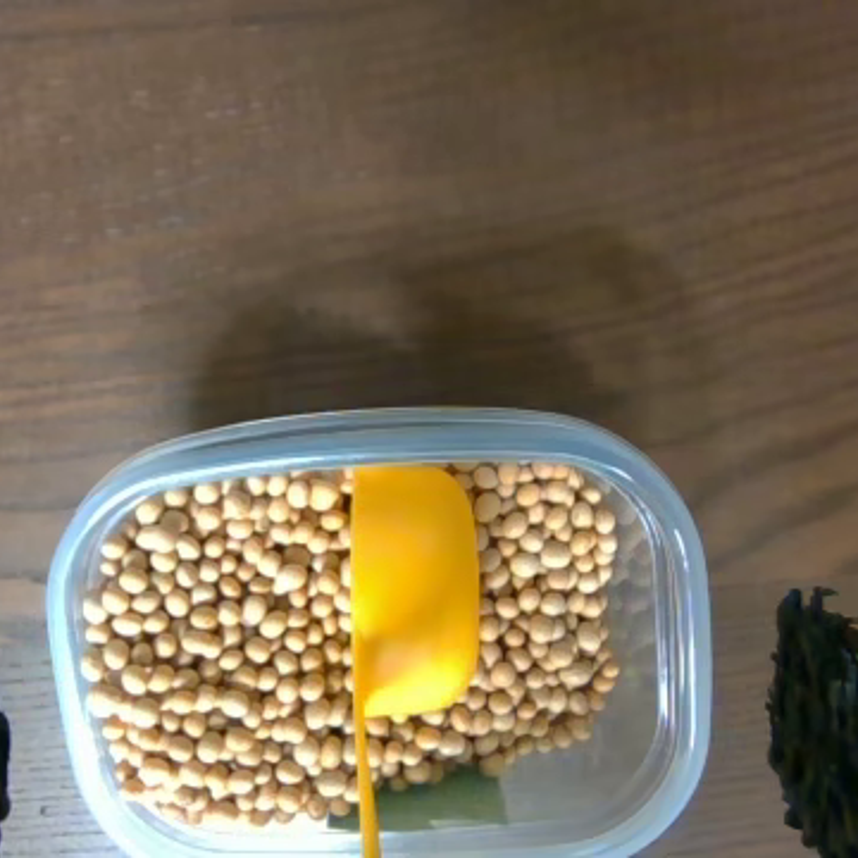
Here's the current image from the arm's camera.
tool tip to the scoop, distance please
[1] 102 mm
[2] 64 mm
1
